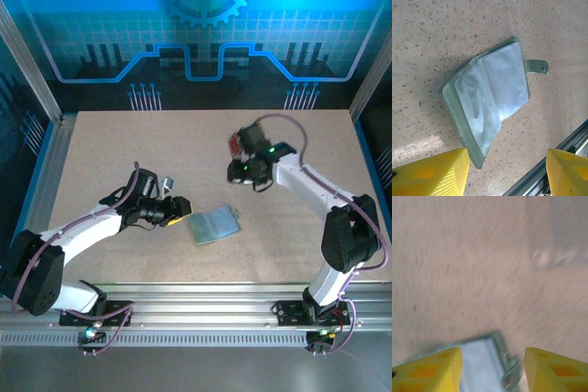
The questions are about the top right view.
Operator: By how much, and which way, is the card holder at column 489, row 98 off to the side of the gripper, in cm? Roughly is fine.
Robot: 2 centimetres to the left
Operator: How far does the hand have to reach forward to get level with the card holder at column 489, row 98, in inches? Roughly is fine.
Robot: 4 inches
